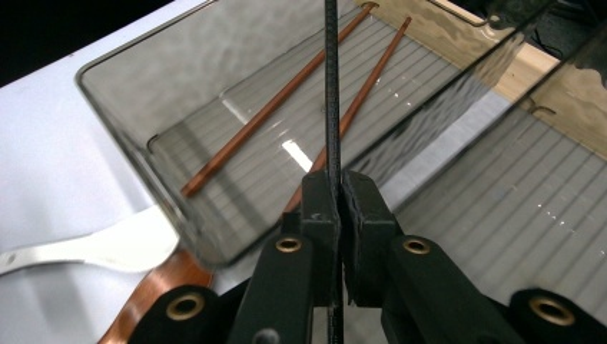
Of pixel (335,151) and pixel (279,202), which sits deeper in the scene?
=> pixel (279,202)
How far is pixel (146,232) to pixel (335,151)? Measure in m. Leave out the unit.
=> 0.150
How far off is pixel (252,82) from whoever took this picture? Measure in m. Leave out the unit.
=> 0.269
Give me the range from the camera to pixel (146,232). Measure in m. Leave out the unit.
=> 0.197
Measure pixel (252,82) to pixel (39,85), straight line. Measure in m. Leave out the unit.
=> 0.203
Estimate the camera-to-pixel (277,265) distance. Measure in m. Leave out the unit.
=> 0.063
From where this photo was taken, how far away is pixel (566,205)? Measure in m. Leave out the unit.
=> 0.200
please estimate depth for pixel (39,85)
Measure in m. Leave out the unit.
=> 0.287
